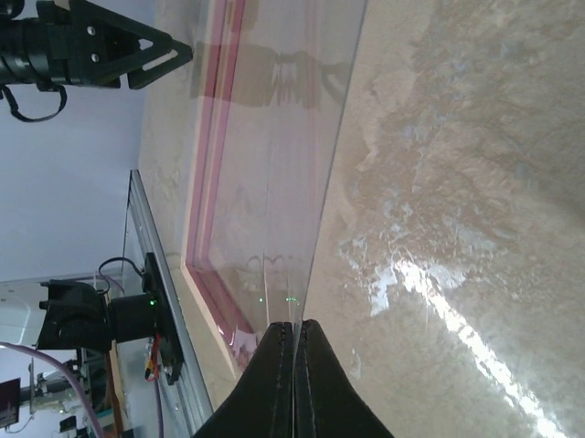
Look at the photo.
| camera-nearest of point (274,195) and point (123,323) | Point (274,195). |
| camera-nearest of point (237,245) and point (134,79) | Point (237,245). |
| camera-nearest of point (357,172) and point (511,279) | Point (511,279). |
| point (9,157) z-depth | 59.5 centimeters. |
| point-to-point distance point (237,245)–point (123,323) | 27.8 centimeters. |
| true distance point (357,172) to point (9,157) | 66.4 centimeters. |
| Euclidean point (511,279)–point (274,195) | 15.5 centimeters. |
